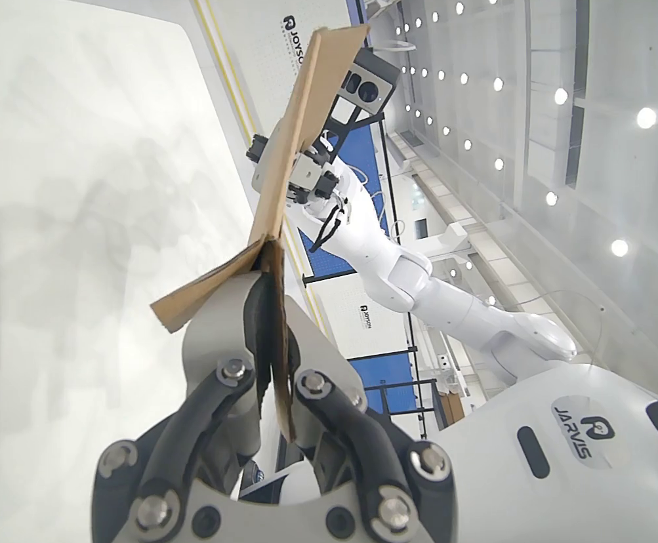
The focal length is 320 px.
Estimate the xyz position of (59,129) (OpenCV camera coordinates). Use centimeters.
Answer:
(-23.1, -12.6, 24.1)

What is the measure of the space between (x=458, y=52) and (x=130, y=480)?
7.23 meters

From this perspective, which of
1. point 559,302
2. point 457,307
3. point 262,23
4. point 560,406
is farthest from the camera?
point 559,302

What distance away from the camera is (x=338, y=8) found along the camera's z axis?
252.4cm

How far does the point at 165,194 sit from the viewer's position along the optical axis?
390mm

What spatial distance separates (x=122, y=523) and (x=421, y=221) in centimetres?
665.3

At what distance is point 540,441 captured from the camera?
41.6 centimetres

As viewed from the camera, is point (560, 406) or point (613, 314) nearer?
point (560, 406)

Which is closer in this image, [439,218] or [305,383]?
[305,383]

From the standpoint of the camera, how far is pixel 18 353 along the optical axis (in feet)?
0.55

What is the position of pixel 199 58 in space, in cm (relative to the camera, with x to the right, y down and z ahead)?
(-91.8, -153.8, 221.9)

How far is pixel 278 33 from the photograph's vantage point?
2607 millimetres

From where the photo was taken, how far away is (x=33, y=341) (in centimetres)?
17.9

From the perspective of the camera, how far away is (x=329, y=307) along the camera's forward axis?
3997 millimetres

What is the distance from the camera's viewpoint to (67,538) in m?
0.16

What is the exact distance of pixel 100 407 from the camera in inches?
8.67

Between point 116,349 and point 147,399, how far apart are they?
0.209 feet

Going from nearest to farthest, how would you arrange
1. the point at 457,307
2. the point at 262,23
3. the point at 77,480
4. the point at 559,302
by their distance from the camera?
the point at 77,480
the point at 457,307
the point at 262,23
the point at 559,302

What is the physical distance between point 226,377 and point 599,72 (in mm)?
5198

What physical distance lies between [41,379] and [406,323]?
407.5cm

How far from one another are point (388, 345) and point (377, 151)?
233.4 centimetres

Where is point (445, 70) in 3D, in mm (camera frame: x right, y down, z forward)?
(2117, -3663, 6270)

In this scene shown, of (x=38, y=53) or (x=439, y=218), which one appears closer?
(x=38, y=53)
